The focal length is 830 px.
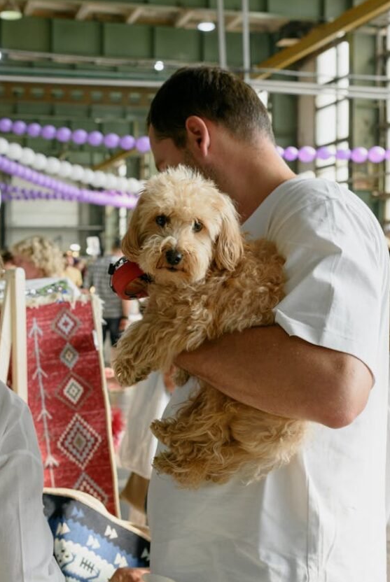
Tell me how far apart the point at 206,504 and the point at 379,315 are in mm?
496

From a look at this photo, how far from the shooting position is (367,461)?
1618 mm

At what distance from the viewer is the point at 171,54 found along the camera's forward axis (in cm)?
1625

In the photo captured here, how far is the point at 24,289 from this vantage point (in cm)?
312

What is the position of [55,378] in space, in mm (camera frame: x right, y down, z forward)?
(-588, 371, 3507)

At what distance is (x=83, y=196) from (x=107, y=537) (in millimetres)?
17226

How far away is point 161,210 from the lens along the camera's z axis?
174 centimetres

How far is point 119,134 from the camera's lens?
24243mm

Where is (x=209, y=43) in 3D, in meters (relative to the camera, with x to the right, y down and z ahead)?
(0.27, -4.80, 16.06)

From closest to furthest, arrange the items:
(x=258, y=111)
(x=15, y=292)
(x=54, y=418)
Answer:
(x=258, y=111) → (x=15, y=292) → (x=54, y=418)

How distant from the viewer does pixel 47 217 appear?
1436 inches

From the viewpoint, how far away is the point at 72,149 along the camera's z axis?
2988cm

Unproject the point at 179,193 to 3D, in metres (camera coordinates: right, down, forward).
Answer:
(-0.03, -0.20, 1.73)

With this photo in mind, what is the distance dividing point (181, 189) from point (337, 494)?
69 cm

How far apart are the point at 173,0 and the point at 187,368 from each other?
1150 centimetres

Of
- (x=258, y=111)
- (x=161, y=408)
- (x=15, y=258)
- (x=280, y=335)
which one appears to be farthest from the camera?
(x=15, y=258)

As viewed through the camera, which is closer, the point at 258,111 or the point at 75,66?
the point at 258,111

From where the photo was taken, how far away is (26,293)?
11.5ft

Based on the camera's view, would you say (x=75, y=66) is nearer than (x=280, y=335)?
No

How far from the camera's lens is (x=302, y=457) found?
156cm

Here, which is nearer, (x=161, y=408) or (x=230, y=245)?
(x=230, y=245)

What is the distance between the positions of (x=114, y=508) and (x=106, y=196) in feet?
60.1

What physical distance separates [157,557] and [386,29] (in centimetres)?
1836
